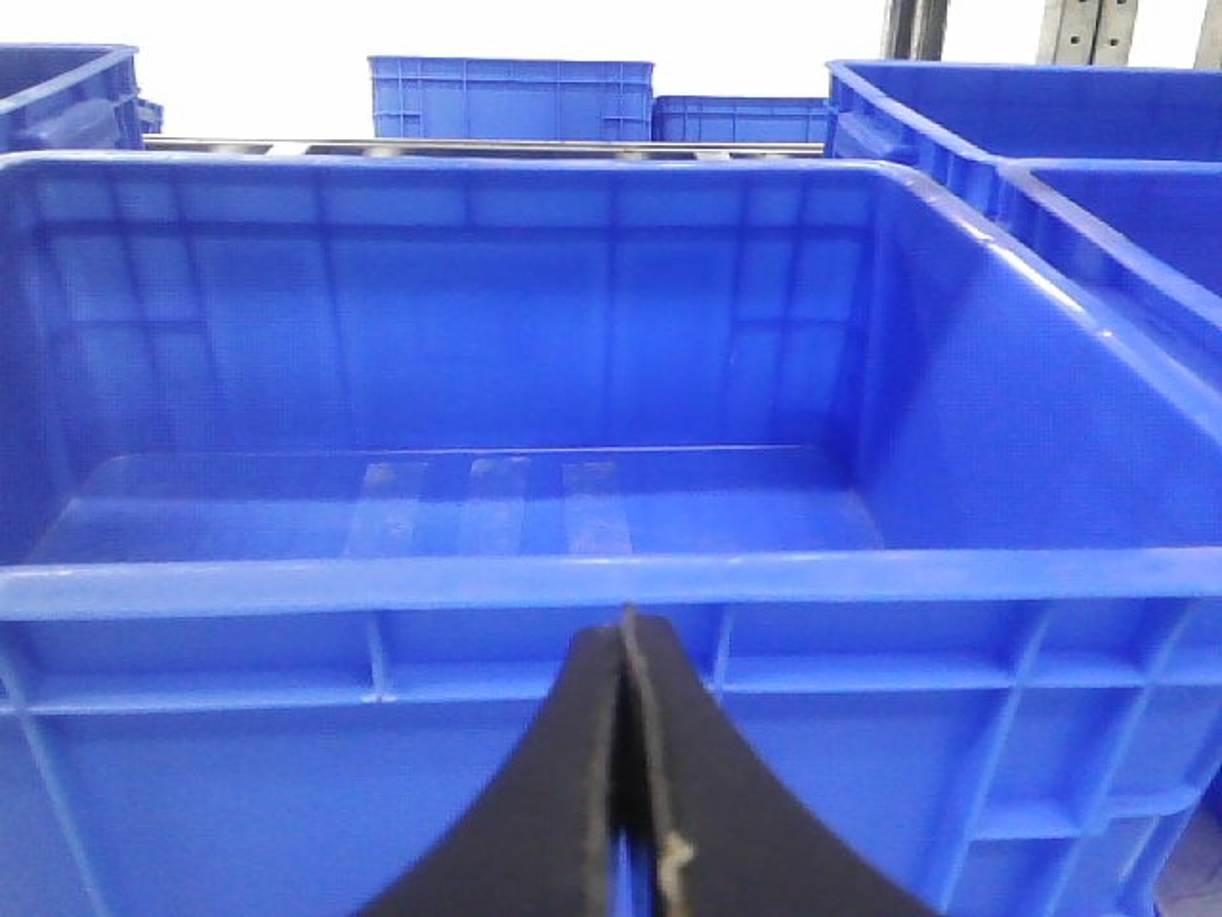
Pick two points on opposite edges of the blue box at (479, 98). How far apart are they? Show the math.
Real size: about 44.0 cm
Endpoints: (372, 96), (653, 102)
Size in pixels = sqrt((653 - 372)^2 + (102 - 96)^2) = 281 px
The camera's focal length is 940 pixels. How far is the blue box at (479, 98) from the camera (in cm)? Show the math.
Depth = focal length * real size / size in pixels = 940 * 44.0 / 281 = 147.2 cm
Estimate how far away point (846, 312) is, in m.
0.495
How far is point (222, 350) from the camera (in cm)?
48.2
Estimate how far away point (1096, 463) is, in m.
0.293
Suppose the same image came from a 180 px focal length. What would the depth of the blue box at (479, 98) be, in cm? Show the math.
Depth = focal length * real size / size in pixels = 180 * 44.0 / 281 = 28.2 cm
